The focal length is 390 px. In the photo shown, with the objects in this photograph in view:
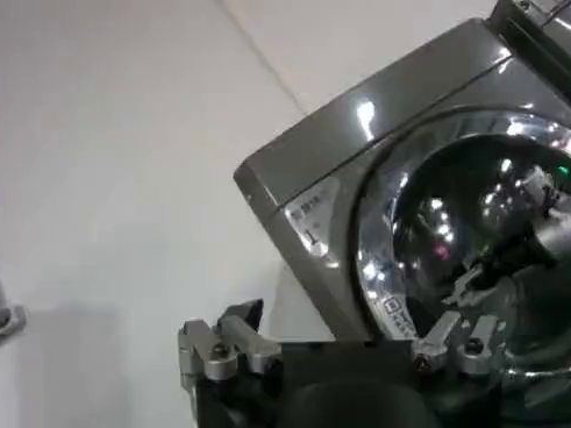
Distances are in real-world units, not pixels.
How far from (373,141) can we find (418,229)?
0.629 feet

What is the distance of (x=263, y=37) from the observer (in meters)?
1.792

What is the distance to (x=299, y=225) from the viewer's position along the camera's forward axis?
2.359 ft

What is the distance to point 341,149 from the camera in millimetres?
746

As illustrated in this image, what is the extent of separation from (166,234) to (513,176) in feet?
4.001

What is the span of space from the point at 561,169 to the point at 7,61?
2246 millimetres

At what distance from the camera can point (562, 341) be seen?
616 millimetres

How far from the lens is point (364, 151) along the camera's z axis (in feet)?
2.427

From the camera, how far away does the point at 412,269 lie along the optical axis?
68.4 cm

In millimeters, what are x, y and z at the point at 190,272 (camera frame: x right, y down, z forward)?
(-349, 218, 1459)

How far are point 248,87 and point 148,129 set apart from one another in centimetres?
46.3

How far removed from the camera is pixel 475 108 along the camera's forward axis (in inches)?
28.24

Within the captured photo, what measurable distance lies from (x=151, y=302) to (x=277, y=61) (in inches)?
45.11

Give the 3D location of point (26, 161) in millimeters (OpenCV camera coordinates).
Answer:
(-1072, -219, 1694)

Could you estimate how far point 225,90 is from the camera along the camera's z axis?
5.656ft

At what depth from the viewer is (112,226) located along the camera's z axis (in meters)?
1.554

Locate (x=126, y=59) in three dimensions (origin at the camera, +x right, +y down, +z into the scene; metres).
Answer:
(-0.723, -0.705, 1.831)

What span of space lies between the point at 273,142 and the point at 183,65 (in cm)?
123.4

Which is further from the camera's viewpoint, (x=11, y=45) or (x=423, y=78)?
(x=11, y=45)

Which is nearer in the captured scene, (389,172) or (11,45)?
(389,172)

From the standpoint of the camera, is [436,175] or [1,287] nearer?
[436,175]
